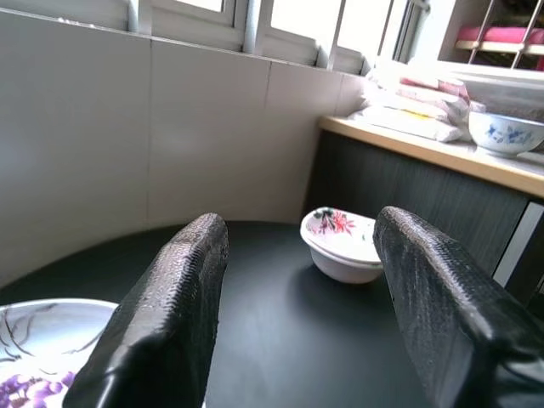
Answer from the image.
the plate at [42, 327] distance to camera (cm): 26.4
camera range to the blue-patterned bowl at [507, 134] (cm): 53.3
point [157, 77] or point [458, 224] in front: point [157, 77]
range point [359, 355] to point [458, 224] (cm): 31.5
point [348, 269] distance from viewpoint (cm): 39.2
